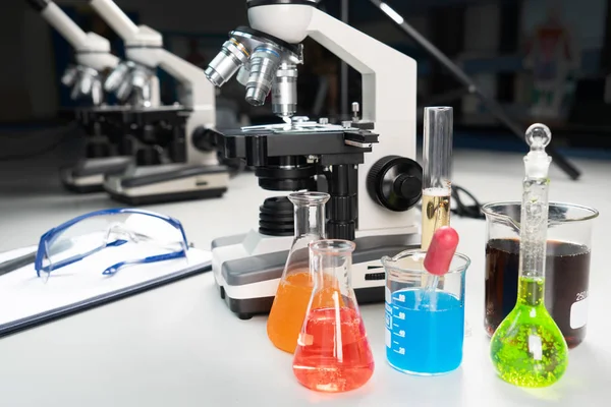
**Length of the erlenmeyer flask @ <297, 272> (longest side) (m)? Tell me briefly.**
It's 0.109m long.

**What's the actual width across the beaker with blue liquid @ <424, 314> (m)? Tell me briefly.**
0.049m

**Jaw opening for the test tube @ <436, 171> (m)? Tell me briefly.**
Probably around 0.019m.

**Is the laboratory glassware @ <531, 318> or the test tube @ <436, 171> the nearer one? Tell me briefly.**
the laboratory glassware

